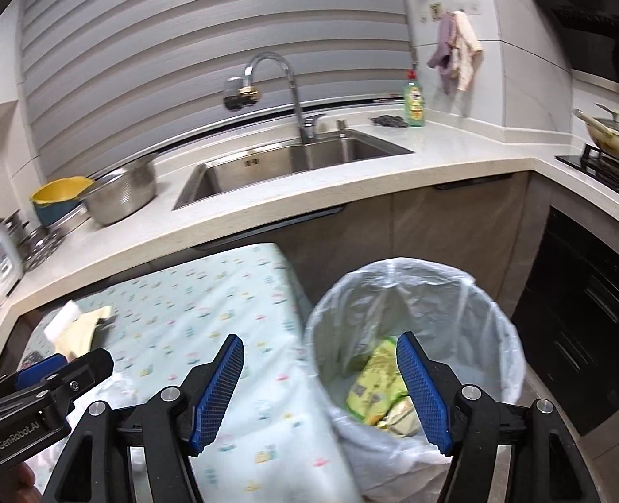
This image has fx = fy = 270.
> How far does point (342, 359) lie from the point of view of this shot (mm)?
around 402 mm
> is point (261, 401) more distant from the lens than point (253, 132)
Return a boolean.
false
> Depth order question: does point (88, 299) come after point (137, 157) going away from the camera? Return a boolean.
false
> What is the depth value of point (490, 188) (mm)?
around 594 mm
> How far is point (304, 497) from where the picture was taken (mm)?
around 151 mm
